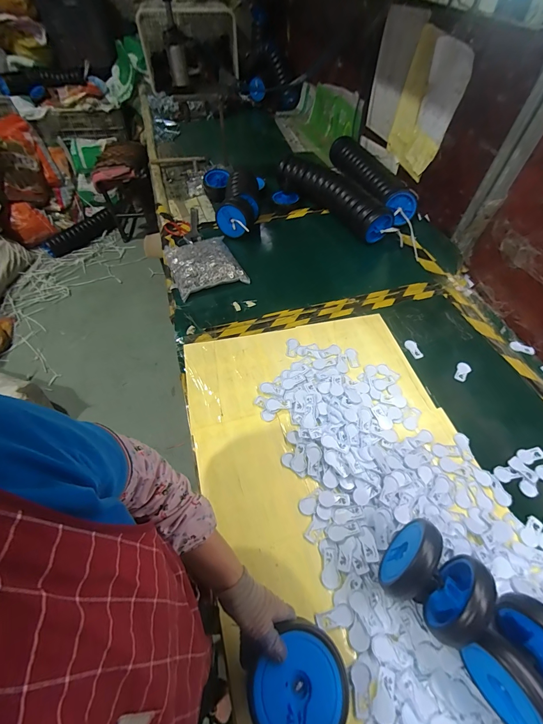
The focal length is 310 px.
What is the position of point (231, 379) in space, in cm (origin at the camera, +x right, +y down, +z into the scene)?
(-10.8, 4.7, 82.3)

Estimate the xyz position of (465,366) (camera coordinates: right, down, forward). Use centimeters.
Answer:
(54.3, 1.3, 85.9)

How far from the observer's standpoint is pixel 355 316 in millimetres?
965

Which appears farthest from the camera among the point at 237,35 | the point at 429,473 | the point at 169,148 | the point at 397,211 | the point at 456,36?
the point at 237,35

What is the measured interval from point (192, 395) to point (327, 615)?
53.4cm

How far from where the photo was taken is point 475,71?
87.8cm

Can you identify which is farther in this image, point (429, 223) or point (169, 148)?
point (169, 148)

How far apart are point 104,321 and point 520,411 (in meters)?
2.085

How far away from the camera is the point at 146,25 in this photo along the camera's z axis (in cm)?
186.2

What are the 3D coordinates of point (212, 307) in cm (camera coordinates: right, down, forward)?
(-18.7, -17.3, 98.5)

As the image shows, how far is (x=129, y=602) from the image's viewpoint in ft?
0.833

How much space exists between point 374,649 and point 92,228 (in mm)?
2802

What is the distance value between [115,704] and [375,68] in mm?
1886

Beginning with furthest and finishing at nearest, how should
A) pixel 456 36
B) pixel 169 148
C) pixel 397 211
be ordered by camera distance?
1. pixel 169 148
2. pixel 397 211
3. pixel 456 36

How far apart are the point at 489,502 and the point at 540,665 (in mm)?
264

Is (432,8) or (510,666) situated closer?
(510,666)

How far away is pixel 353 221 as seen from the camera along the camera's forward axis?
1180 millimetres

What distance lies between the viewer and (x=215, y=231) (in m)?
1.215

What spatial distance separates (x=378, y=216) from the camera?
1.096m

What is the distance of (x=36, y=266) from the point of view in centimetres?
211.4

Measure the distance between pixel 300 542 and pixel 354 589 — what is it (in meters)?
0.120

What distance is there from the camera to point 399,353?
88.5 cm
